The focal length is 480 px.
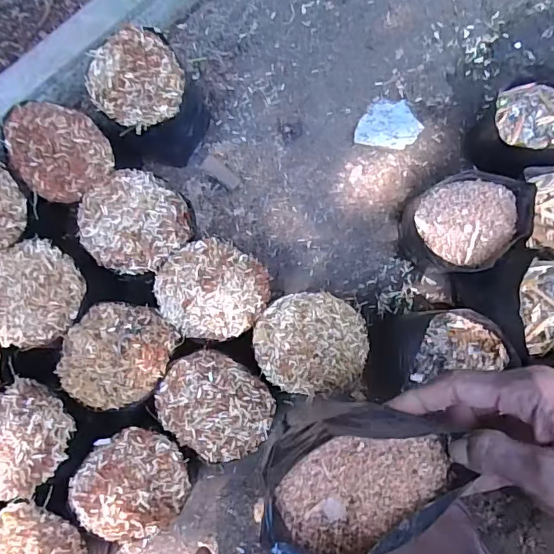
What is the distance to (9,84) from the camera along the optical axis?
0.46 meters

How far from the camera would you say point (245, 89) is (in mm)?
555

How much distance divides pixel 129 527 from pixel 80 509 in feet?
0.15

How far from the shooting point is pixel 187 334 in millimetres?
424

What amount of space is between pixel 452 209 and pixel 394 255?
0.09m

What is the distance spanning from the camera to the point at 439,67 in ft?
1.84

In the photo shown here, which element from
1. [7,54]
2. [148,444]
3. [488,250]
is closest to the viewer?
[148,444]

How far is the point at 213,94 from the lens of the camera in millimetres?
548

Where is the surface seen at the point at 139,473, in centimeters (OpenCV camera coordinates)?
(-11.5, 16.4, 40.3)

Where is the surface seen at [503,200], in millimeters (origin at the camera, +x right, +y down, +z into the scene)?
(212, -72, 454)

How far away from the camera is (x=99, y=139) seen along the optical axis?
43.7cm

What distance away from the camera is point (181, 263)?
43.3 centimetres

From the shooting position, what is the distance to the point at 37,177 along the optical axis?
43.1 centimetres

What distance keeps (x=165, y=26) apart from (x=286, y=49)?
5.38 inches

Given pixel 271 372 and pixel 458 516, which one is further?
pixel 458 516

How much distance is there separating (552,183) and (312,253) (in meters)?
0.24

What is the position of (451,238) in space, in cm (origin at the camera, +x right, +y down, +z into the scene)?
(16.4, -3.6, 45.5)

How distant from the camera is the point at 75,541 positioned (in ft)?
1.32

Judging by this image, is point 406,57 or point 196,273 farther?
point 406,57

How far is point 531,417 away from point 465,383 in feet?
0.12

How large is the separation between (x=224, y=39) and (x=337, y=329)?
14.17 inches

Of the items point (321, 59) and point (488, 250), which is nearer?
point (488, 250)

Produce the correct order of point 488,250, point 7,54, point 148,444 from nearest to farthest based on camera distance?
point 148,444
point 488,250
point 7,54
